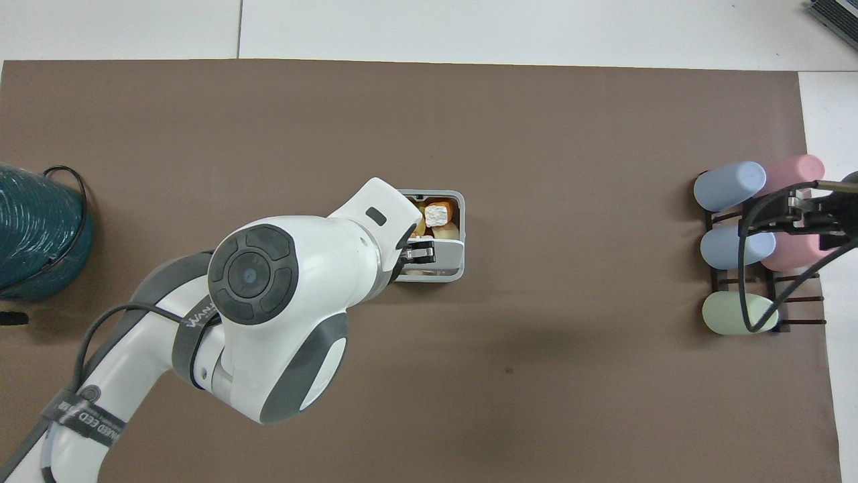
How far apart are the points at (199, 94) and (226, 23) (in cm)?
16.0
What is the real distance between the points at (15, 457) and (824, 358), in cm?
115.8
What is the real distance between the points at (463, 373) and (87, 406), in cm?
61.1
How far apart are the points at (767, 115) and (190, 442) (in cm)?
126.9
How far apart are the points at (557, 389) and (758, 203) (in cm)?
50.2
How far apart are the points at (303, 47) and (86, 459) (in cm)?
80.8
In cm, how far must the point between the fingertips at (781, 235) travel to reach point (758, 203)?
9.9
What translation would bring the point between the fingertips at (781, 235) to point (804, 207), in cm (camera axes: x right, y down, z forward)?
-5.2, -2.5, -9.5
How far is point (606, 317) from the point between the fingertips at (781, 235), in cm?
37.2
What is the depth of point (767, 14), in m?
0.961
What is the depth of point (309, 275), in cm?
32.9
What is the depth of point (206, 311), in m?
0.375
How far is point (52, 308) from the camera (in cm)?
85.3
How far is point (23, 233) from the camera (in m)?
0.719
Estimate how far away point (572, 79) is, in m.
0.930
